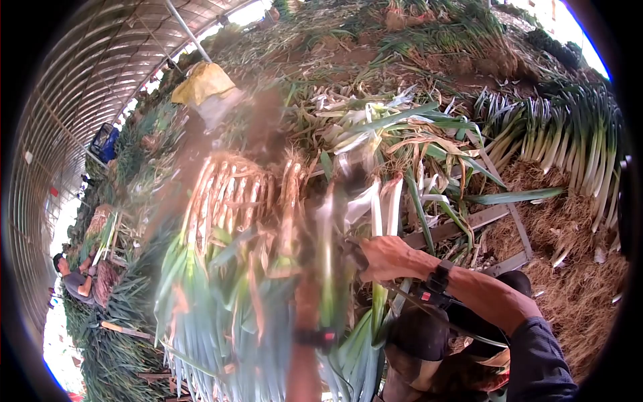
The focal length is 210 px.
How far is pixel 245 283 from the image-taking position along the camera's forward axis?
492 mm

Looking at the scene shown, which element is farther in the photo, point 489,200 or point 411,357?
point 489,200

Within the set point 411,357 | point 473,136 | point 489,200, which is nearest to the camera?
point 411,357

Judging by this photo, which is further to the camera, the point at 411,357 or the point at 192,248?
the point at 192,248

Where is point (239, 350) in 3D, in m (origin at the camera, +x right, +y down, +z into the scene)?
(-0.220, 0.375, 0.424)

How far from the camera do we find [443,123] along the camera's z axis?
1.985ft

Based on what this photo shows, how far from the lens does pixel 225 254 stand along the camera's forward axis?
0.568 meters

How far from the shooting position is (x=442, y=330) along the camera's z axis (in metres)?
0.286

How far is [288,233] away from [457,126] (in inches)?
26.50

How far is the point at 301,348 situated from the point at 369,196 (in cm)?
41.1

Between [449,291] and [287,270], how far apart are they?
38.4 cm

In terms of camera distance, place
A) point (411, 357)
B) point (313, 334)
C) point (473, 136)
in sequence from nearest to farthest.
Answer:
point (411, 357)
point (313, 334)
point (473, 136)

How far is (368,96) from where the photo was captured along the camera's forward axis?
1.022m

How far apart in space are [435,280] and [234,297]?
47.6 centimetres

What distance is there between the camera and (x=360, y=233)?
0.517 metres

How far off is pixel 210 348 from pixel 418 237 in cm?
67.3

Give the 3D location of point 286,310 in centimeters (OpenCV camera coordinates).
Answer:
(-8.6, 25.0, 46.4)

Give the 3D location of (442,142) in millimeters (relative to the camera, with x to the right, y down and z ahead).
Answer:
(372, -205, 533)

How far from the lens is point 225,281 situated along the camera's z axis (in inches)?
20.87

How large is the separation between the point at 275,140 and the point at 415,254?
1.092 meters

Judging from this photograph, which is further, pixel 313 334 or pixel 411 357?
pixel 313 334

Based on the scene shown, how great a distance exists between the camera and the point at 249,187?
72.6cm

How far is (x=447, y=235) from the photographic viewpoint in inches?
19.48
